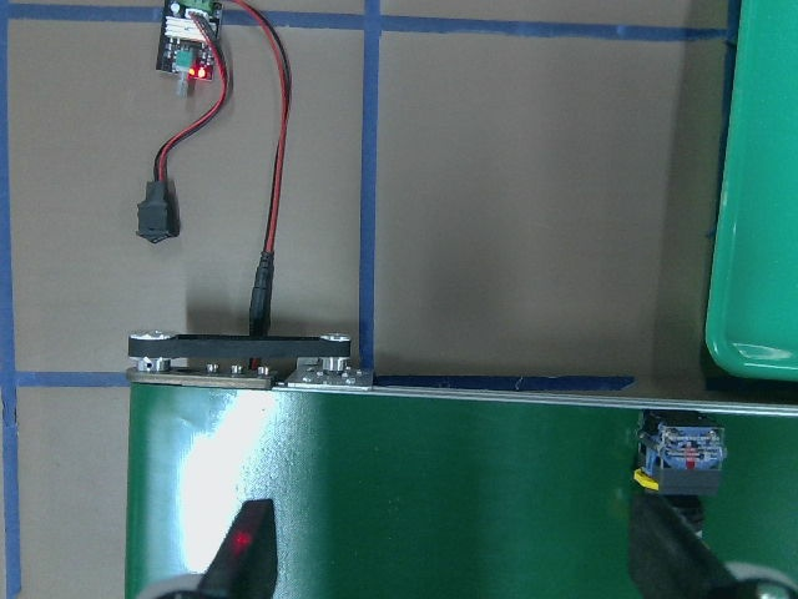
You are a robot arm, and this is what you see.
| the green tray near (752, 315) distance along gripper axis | 24.4 centimetres |
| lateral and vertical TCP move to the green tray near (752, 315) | Right: 22.7 centimetres and up: 2.1 centimetres |
